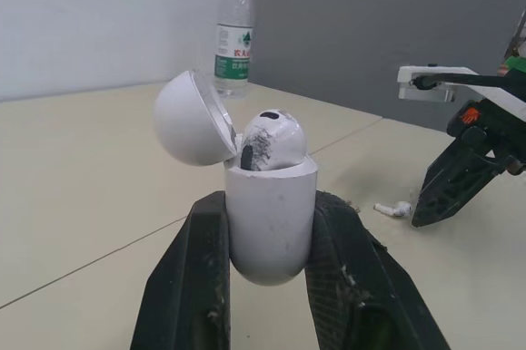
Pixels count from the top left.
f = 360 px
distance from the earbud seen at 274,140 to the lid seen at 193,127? That's roughly 17 mm.
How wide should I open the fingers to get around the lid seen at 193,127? Somewhere near 16 mm.
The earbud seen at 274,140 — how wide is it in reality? Probably around 13 mm.
